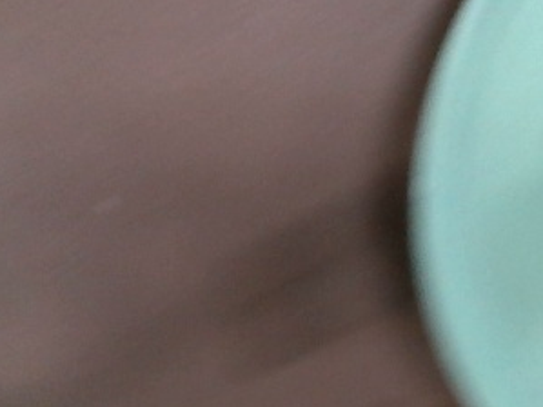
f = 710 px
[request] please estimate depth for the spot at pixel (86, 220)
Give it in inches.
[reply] 8 in
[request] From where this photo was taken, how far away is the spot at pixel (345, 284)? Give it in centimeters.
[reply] 19 cm
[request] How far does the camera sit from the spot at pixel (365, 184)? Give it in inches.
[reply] 7 in
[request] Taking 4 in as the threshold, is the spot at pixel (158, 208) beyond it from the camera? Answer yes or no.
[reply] yes
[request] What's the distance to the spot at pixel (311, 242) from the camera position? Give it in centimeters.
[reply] 19 cm
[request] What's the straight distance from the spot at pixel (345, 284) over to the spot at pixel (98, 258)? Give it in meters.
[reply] 0.07 m
